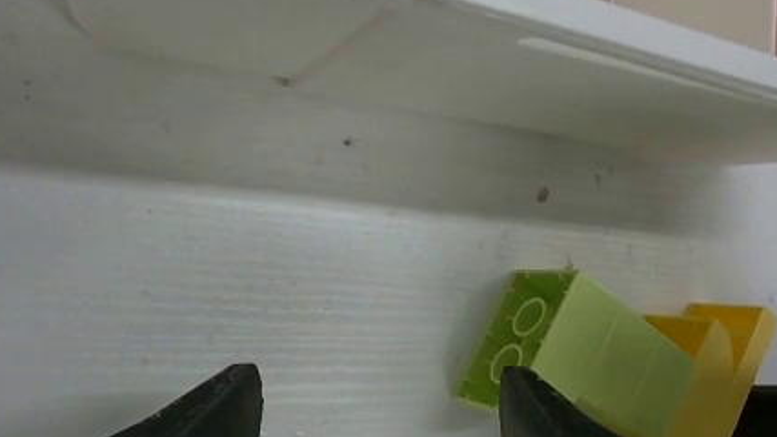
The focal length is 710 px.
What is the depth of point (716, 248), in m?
0.27
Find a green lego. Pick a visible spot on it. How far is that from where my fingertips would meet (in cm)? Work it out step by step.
Where the fingertips would meet: pixel (389, 381), depth ≈ 14.9 cm
Green lego: pixel (555, 325), depth ≈ 20.0 cm
Ahead = object depth − fingertip depth = 20.0 − 14.9 = 5.1 cm
Right of the fingertips ≈ 4.5 cm
Down from the fingertips ≈ -1.0 cm
Distance = √(ahead² + right² + down²) = √(5.1² + 4.5² + (-1.0)²) = 6.9 cm
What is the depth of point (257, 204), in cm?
19.0
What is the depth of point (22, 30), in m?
0.16
